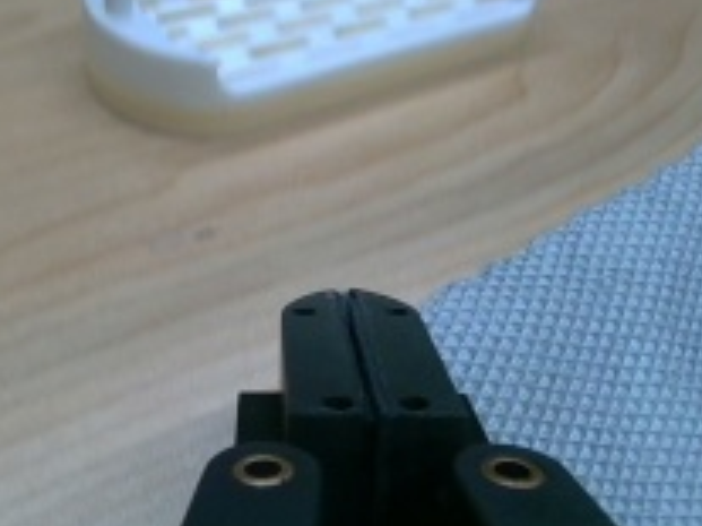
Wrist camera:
1. So how far is the surface at (320,235) from the surface at (391,72)? No need to be exact.
Roughly 7 cm in a straight line.
2. Let me know the depth of the surface at (391,72). No need to be exact.
Depth: 24 cm.
3. How much distance separates the camera from the surface at (171,446)? No need to be exact.
14 cm or so.
